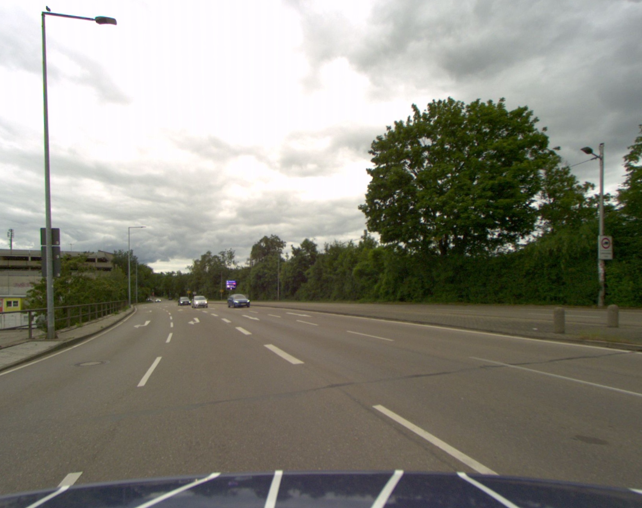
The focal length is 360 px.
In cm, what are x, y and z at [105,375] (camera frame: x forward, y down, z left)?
(700, 261, 471)

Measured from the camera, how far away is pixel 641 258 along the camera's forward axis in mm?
20260

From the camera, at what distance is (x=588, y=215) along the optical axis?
78.5 feet

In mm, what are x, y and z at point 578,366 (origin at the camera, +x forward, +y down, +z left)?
(7417, 2224, -4950)

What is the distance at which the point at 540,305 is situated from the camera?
75.7 ft

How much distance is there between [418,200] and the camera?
2952 centimetres

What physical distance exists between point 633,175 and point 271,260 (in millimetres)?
50443

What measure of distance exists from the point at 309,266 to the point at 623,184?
39415 millimetres

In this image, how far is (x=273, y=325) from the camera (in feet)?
56.8

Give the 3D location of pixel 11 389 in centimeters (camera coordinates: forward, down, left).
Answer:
(594, 256, 596)

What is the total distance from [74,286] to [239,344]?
2304 cm

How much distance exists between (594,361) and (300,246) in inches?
1977

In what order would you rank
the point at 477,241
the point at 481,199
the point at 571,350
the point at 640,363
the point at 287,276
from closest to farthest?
1. the point at 640,363
2. the point at 571,350
3. the point at 481,199
4. the point at 477,241
5. the point at 287,276

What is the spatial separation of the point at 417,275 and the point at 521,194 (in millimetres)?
11245

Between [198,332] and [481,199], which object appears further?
[481,199]

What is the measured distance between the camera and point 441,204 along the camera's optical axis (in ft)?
79.3

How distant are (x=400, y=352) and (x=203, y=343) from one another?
260 inches

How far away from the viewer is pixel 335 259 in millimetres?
46635

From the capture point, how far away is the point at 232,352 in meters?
9.67

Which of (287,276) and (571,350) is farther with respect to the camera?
(287,276)

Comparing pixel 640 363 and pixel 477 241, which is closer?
pixel 640 363

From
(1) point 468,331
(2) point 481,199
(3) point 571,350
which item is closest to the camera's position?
(3) point 571,350

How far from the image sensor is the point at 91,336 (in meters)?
13.5
